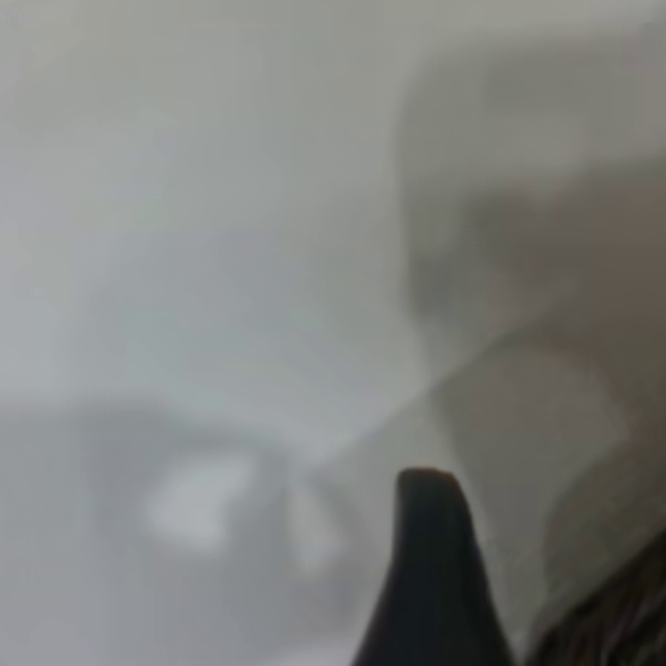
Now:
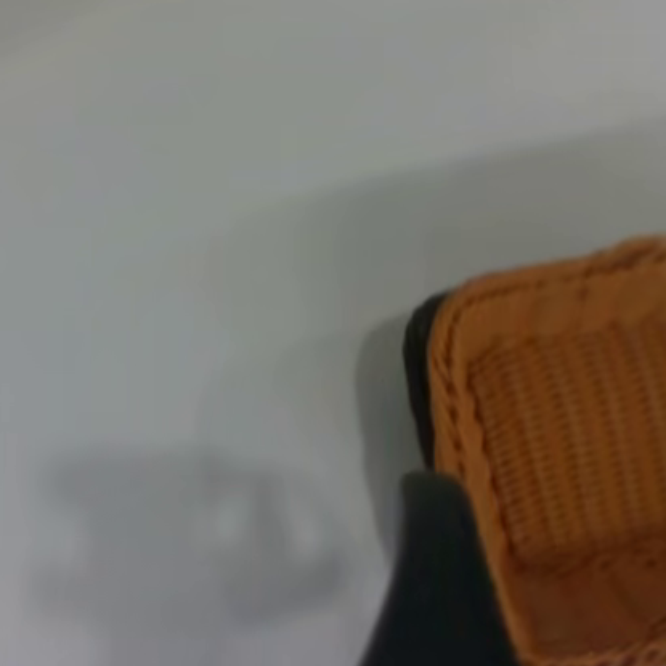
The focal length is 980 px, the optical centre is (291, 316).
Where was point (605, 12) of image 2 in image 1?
[570, 18]
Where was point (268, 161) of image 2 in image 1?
[119, 401]
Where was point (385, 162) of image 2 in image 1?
[312, 347]
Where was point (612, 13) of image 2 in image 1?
[580, 19]
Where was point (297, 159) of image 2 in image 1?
[167, 384]
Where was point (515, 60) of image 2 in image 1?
[462, 126]
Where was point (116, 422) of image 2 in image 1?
out of view
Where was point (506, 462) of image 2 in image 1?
out of view
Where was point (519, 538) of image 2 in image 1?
out of view
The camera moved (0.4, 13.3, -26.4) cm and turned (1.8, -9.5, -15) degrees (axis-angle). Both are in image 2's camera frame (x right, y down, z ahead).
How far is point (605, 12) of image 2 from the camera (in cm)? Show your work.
Match in image 1: (570, 18)
Lens distortion: small
Corrected for the turn = (570, 18) rotated by (-1.8, 9.5, 15) degrees = (821, 140)
Disparity in x = 821 - 605 = 216 px
Pixels from centre = 821 - 291 = 530 px
Depth = (focal length · move right - pixels from centre · move ahead) / disparity = (980 · 0.4 - 530 · (-26.4)) / 216 = (392 - (-13992)) / 216 = 14384 / 216 = 66.6 cm
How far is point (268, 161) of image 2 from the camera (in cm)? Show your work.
Match in image 1: (119, 401)
Lens distortion: small
Corrected for the turn = (119, 401) rotated by (-1.8, 9.5, 15) degrees = (261, 404)
Disparity in y = 404 - 161 = 243 px
Pixels from centre = 404 - 316 = 88 px
Depth = (focal length · move down - pixels from centre · move ahead) / disparity = (980 · 13.3 - 88 · (-26.4)) / 243 = (13034 - (-2323.2)) / 243 = 15357.2 / 243 = 63.2 cm
